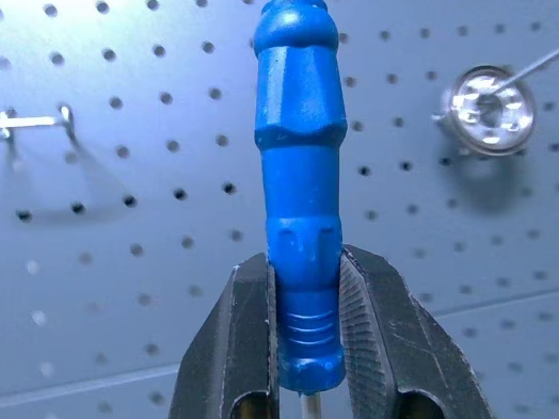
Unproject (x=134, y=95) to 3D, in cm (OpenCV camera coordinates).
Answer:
(-7.6, -6.0, 22.0)

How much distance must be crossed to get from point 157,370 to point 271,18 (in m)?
0.184

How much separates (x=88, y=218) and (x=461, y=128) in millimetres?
199

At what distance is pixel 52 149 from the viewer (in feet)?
0.690

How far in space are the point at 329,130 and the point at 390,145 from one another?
16.2cm

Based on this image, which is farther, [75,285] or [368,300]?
[75,285]

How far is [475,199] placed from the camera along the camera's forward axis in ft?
0.825

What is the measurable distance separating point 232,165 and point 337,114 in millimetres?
139

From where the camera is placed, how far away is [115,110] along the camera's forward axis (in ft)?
0.713

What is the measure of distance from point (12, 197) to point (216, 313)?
179 mm

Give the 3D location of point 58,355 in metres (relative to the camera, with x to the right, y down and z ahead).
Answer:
(-0.112, 0.074, 0.205)

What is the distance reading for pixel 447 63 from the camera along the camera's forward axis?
0.829ft

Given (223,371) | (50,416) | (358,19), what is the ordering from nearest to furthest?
(223,371)
(50,416)
(358,19)

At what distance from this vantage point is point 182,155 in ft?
0.729

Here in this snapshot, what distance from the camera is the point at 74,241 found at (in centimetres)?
20.9

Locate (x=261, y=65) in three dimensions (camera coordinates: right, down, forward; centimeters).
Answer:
(-0.4, -3.2, 9.6)

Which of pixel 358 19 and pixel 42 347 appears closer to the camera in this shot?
pixel 42 347

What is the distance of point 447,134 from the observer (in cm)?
24.9

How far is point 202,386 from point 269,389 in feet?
0.034

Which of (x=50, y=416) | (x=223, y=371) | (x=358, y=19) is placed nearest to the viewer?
(x=223, y=371)

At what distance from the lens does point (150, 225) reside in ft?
0.711

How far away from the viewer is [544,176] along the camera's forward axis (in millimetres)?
261
